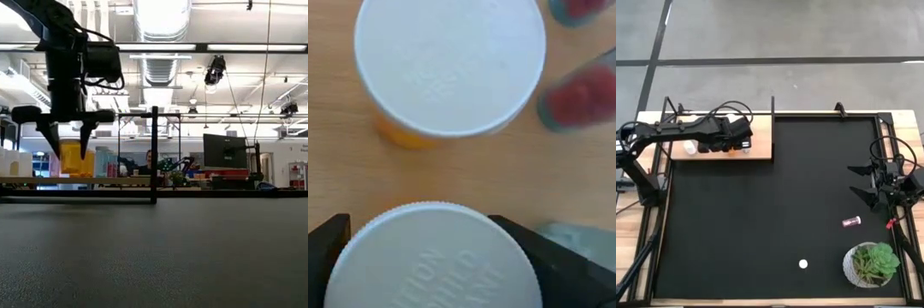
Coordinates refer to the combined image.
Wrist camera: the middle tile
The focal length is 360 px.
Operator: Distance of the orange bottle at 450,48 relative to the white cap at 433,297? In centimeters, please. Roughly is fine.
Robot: I get 6 cm.
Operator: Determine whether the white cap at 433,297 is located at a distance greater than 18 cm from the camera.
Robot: No
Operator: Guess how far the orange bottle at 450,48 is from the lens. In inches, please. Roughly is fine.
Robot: It's 3 in away.
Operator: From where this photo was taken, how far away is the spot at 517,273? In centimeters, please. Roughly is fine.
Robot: Depth: 8 cm.
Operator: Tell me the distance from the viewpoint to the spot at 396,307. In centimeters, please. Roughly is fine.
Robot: 8 cm, roughly.
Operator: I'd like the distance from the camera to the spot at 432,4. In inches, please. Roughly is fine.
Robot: Depth: 3 in.
